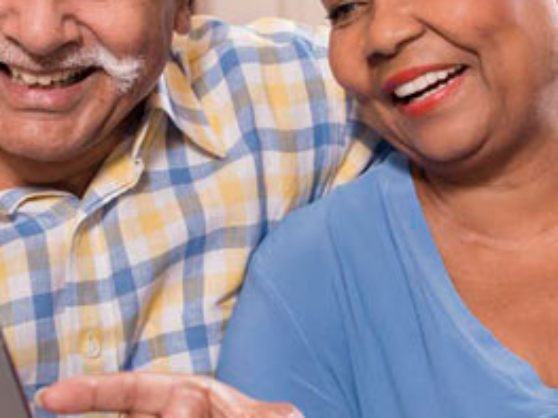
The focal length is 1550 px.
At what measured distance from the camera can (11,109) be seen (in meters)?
1.52

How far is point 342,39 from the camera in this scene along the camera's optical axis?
1.46 meters

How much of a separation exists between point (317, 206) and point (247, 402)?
47 cm

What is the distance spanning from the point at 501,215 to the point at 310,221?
0.18m

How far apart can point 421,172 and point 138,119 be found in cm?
32

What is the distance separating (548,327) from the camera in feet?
4.57

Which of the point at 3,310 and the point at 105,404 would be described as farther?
the point at 3,310

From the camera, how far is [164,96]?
5.32ft

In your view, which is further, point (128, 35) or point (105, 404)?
point (128, 35)

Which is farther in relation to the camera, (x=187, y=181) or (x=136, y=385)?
(x=187, y=181)

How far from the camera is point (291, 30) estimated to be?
5.90ft

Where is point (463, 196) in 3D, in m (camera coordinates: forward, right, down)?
(1.48, 0.18, -0.01)

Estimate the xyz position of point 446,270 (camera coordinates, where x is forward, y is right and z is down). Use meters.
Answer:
(1.45, 0.16, 0.06)

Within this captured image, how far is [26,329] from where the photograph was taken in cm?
156

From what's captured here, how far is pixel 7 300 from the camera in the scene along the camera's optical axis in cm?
156

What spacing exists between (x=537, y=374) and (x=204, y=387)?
41 centimetres

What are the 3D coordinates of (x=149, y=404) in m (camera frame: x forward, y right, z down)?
(1.03, -0.09, 0.13)

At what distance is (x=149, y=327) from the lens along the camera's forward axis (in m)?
1.59

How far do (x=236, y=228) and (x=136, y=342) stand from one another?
0.52 ft

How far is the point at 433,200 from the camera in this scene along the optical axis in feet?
4.94

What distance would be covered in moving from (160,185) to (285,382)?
12.1 inches
